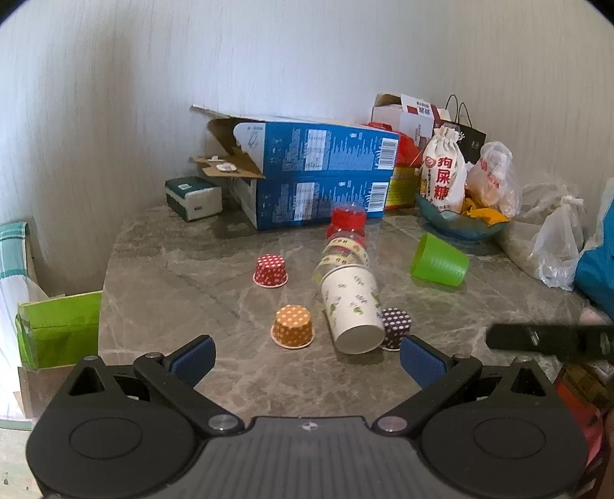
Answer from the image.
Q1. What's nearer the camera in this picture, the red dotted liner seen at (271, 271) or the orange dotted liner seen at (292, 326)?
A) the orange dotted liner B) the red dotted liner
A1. A

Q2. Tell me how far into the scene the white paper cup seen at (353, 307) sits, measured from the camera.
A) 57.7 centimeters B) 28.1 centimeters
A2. B

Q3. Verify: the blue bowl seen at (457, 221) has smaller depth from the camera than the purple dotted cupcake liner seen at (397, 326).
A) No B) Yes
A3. A

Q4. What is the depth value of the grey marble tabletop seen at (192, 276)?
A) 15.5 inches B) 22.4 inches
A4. A

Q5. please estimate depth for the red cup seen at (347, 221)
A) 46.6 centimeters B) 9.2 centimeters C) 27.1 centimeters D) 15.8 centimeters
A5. A

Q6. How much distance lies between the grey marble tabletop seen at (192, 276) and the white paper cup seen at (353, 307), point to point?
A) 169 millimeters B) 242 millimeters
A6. B

